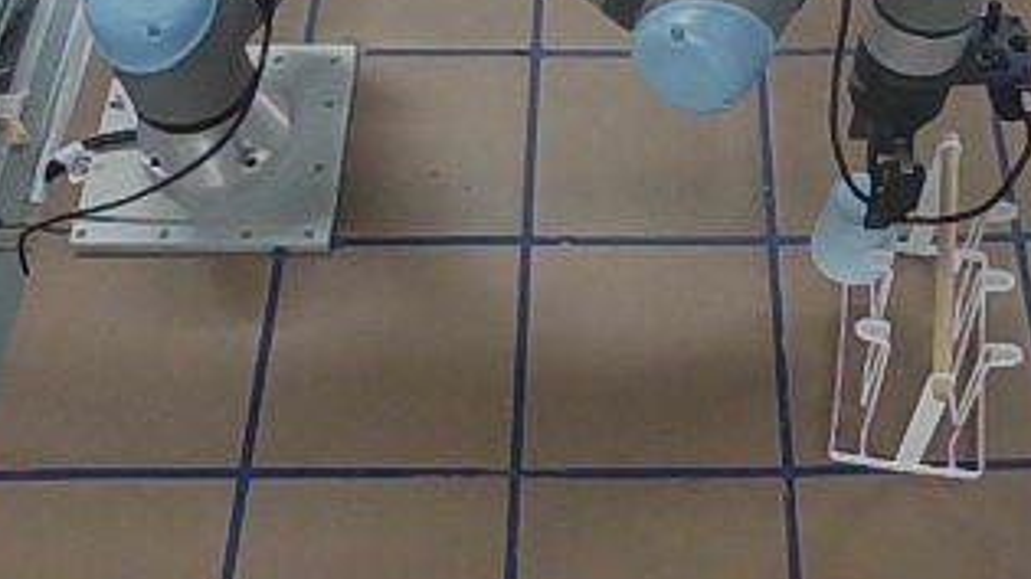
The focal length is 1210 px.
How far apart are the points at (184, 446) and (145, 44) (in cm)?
35.1
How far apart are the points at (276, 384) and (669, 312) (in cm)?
36.8
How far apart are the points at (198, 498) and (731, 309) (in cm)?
50.7
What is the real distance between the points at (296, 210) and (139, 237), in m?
0.153
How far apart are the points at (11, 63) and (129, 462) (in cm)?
157.2
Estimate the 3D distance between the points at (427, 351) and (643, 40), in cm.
49.5
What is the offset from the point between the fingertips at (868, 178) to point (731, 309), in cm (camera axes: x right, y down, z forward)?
-10.5, 11.0, 13.6
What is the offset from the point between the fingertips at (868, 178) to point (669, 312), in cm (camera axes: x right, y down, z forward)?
-16.4, 11.3, 13.4
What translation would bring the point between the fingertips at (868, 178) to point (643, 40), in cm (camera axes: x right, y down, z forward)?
-18.8, -5.2, -29.5
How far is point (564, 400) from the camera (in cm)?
109.3
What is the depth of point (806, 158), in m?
1.226
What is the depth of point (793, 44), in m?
1.302
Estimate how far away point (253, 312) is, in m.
1.142
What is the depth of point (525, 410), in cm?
108.9
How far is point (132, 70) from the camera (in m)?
1.051
